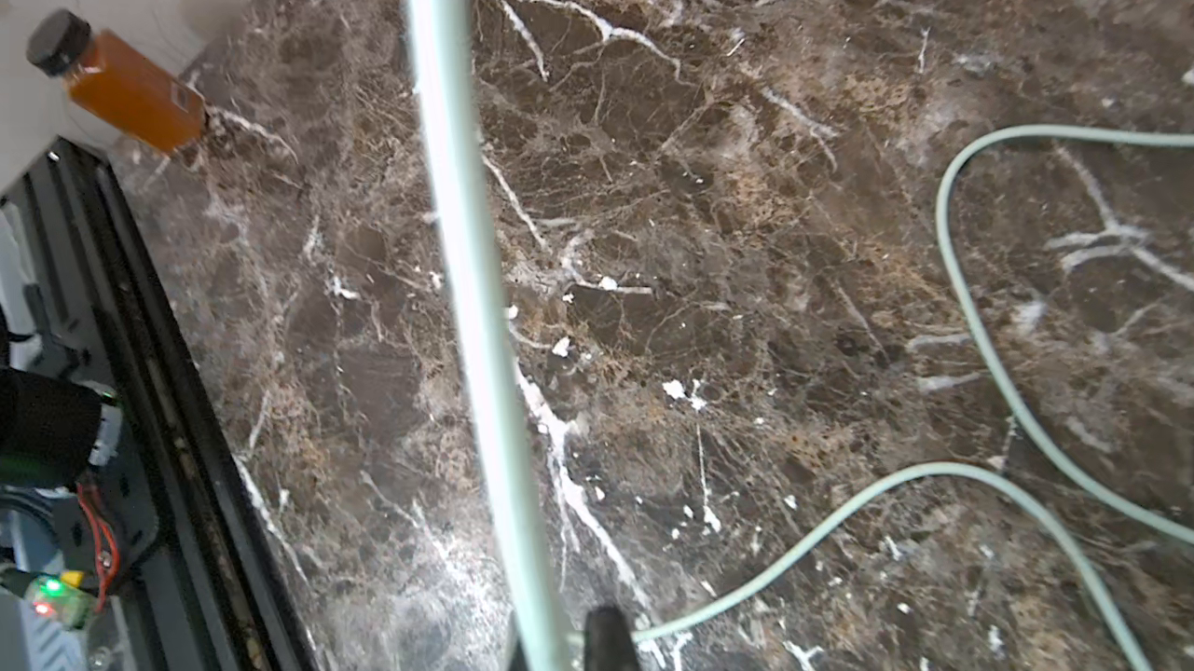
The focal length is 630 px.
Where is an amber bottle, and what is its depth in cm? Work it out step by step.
Pixel: (119, 87)
Opposite edges: (94, 114), (138, 52)
Span in pixels = √((138 - 94)² + (114 - 52)²) = 76 px
True span ≈ 5.2 cm
Distance = focal length · true span / span in pixels = 630 · 5.2 / 76 = 43.1 cm
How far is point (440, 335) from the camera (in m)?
0.356
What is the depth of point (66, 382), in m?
0.393
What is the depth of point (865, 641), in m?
0.239
